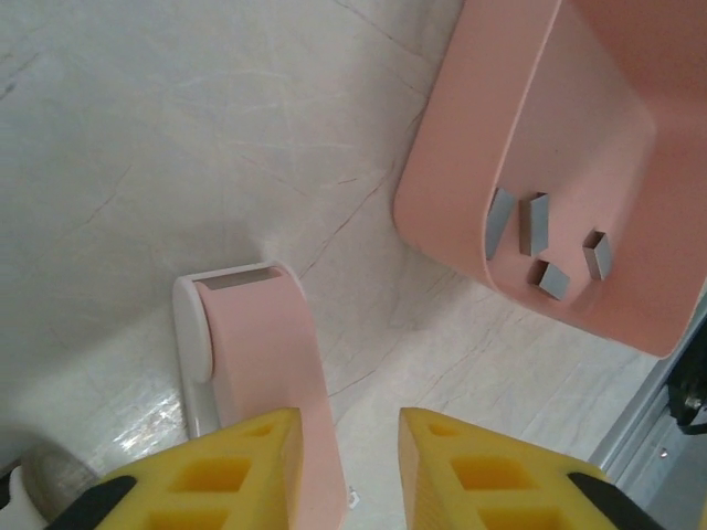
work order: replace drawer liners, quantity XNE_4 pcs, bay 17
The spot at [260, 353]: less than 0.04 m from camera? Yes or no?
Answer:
No
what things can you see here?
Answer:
there's a pink bin, some small grey pieces, a pink and white object with a rounded end, two yellow gripper fingers and part of a metal frame.
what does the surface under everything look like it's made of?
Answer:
it looks like marble or a marble-patterned material, pale with thin darker veins.
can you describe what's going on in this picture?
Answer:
a gripper with two yellow fingers is reaching over a pale, marble-look surface. a pink bin with a few small grey pieces in it sits at the upper right, and a pink and white object with a rounded end is lower down, near the left finger. there's a metal rail or frame along the right edge.
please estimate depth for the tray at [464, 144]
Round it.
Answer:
0.12 m
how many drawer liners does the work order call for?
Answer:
it calls for XNE_4 pcs.
